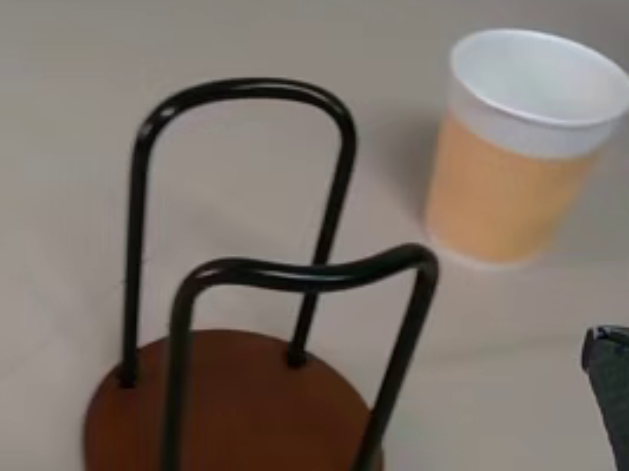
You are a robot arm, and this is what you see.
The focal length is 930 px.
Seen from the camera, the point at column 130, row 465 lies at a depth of 31 cm.
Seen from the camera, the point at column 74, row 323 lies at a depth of 37 cm.
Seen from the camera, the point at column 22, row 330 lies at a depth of 36 cm.
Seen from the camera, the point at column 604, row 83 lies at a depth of 42 cm.
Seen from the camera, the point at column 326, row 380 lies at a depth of 35 cm.
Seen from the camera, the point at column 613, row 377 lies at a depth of 10 cm.
